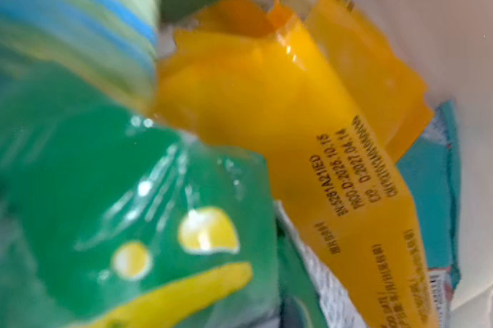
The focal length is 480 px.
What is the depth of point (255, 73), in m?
0.12
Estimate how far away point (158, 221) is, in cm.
5.8
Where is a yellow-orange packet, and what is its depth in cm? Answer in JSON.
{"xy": [249, 85], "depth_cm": 12.5}
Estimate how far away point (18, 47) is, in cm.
8.6
